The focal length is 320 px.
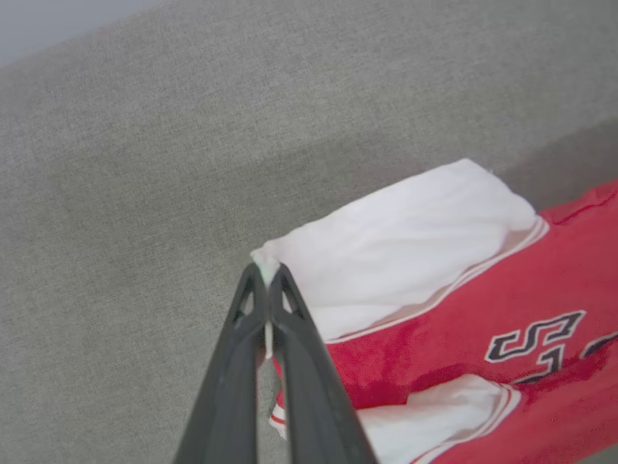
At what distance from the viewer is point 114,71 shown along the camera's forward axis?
21.5cm

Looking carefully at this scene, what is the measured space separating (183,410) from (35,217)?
18.0 centimetres

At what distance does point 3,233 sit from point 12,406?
13.0 cm

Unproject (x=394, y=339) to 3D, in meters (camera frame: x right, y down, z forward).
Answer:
(0.054, 0.070, 0.214)

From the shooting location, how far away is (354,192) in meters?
0.236

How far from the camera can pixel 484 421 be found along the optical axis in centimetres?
20.7

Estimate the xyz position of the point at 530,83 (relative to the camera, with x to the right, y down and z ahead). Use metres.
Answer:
(0.177, -0.119, 0.265)

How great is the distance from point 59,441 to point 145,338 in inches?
4.00

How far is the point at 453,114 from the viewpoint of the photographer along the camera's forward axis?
0.824ft

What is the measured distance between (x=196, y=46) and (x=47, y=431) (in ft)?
1.018

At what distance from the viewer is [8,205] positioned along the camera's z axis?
0.201 m

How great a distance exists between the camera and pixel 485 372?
0.227 meters

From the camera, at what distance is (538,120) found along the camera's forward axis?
263mm

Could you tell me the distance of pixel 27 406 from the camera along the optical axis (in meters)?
0.202

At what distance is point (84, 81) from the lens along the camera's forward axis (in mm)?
211

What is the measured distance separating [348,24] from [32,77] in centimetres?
25.0

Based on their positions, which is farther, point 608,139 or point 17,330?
point 608,139

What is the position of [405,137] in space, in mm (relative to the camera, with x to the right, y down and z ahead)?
(72, -71, 244)

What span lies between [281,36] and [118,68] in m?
0.128
